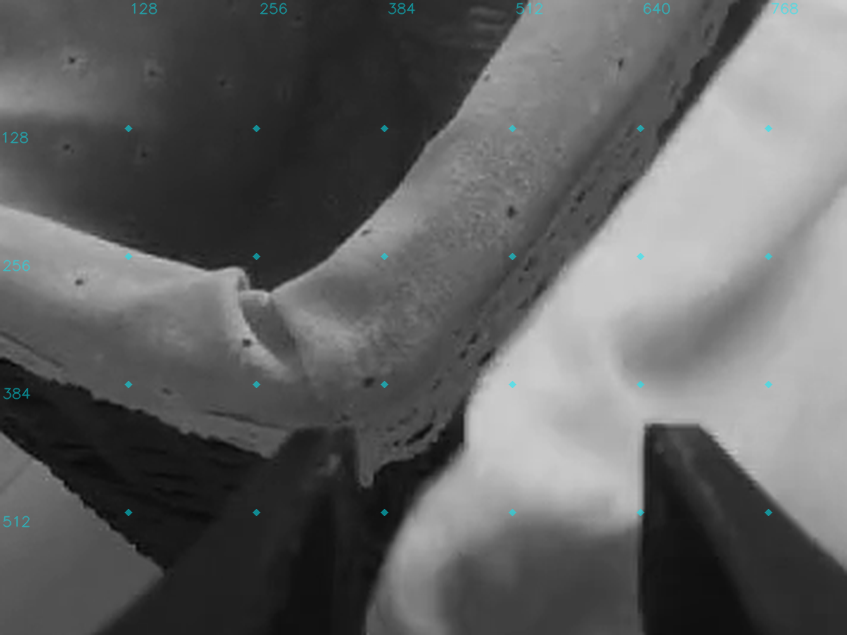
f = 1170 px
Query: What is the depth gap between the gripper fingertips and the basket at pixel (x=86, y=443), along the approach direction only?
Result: 0.222 m
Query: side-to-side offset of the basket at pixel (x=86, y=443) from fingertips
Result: left: 0.128 m
